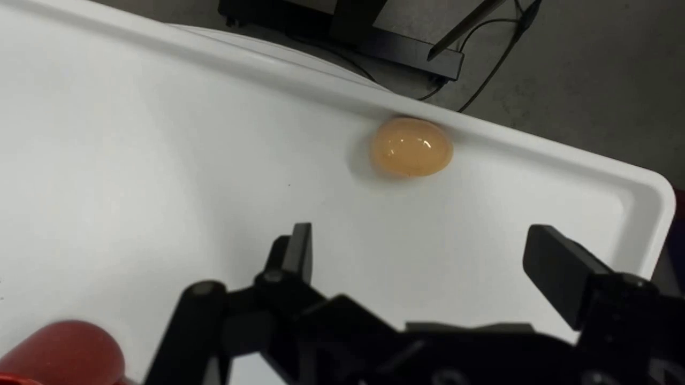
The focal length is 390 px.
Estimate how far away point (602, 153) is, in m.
1.21
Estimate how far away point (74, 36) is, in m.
0.30
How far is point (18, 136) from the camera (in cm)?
31.4
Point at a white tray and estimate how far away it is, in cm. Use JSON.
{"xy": [184, 142], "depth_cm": 32.5}
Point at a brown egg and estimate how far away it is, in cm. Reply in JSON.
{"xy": [412, 150], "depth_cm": 30.5}
